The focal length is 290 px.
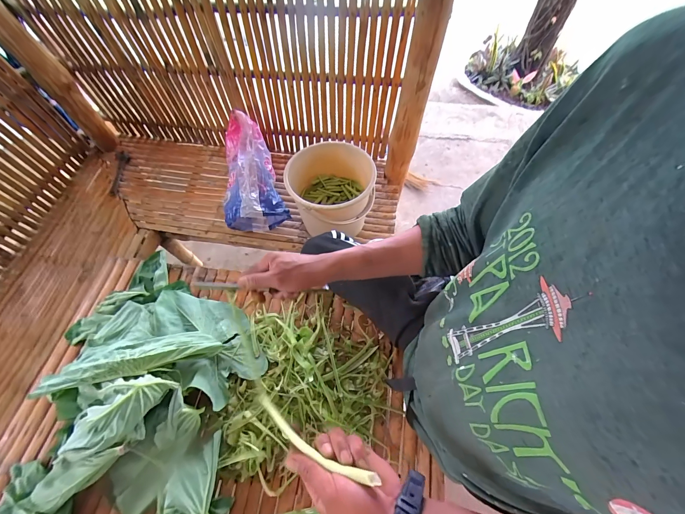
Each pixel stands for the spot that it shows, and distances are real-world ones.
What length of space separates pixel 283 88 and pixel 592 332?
4.198ft

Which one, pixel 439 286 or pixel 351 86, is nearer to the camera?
pixel 439 286

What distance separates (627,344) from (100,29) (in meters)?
1.645

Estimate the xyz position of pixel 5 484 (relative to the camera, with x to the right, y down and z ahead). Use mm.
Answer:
(-635, 430, 552)

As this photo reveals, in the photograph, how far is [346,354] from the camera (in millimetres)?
647

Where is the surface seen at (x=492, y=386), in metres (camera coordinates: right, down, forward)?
(0.143, 0.124, 0.279)

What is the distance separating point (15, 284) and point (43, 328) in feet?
0.765

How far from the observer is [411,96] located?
1017 mm

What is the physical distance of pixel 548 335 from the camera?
0.722 ft

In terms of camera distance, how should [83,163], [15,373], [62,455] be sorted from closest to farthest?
[62,455], [15,373], [83,163]

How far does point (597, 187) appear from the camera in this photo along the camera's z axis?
0.676 ft

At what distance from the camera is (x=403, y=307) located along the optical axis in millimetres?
569

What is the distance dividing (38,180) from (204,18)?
38.36 inches

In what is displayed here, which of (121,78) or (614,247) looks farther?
(121,78)

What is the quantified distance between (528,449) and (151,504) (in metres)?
0.651

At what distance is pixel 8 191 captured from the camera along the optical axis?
1.137 meters

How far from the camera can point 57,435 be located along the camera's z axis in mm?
575

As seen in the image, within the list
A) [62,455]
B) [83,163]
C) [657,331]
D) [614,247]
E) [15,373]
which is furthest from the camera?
[83,163]

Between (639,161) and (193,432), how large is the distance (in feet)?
2.346

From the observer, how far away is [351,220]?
3.391 ft

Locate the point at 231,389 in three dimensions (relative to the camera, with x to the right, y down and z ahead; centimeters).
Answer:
(-23.1, 27.6, 60.9)

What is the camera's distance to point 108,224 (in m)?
1.243

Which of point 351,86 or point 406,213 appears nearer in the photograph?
point 351,86
